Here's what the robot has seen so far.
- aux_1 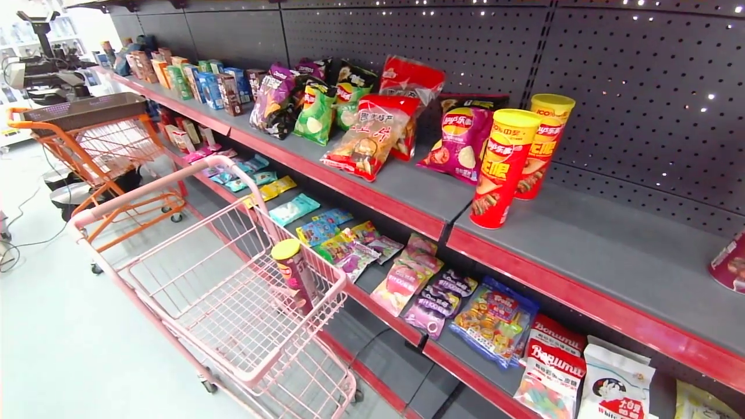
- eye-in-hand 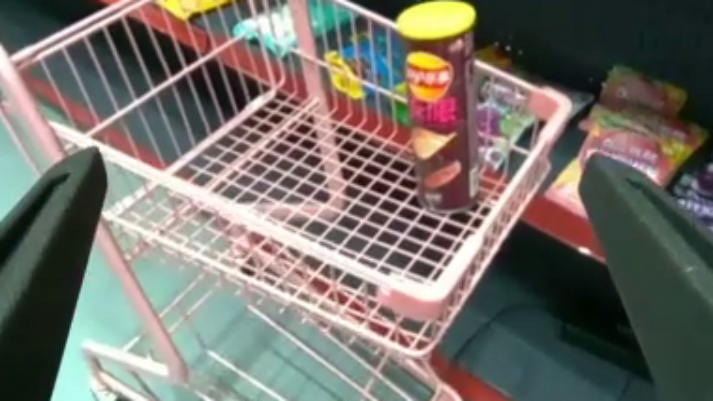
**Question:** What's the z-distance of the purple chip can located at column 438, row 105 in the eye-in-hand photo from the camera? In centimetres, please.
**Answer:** 57.8

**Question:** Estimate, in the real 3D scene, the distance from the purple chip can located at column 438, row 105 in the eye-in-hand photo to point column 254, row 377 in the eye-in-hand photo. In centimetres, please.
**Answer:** 77.0

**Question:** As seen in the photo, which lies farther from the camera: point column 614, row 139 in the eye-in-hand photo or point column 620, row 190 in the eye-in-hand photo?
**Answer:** point column 614, row 139 in the eye-in-hand photo

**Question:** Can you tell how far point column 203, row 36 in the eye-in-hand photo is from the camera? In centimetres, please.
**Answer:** 109.2

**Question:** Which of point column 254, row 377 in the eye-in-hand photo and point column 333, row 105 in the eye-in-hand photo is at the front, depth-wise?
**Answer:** point column 333, row 105 in the eye-in-hand photo

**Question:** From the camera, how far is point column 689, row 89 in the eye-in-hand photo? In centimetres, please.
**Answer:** 92.5

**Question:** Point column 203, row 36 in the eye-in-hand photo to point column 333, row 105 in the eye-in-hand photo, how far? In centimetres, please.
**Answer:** 31.0

